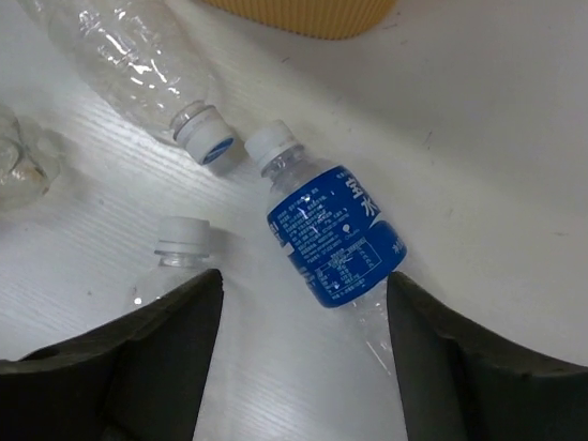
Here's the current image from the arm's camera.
Prompt: Could you figure out which of the blue-labelled bottle near (x=331, y=240) and the spot at (x=137, y=178) is farther away?
Response: the spot at (x=137, y=178)

Prompt: Quick one: depth of the spot at (x=283, y=347) in millimeters?
Response: around 292 mm

Prompt: Am I right that the spot at (x=183, y=118) is closer to the camera than the spot at (x=478, y=42), or not? True or false?
Response: true

Prompt: In this picture, how far from the camera is the spot at (x=170, y=119) in millimeters?
Response: around 269 mm

Prompt: Please report the distance between the lens and the spot at (x=48, y=298). Measure in millimeters.
Response: around 290 mm

Prompt: the camera and the spot at (x=431, y=4) less than 100 mm apart? True or false?
Response: false

Prompt: What's the length of the vector from the spot at (x=170, y=119) to the blue-labelled bottle near (x=331, y=240) in millimeters?
Response: around 129 mm

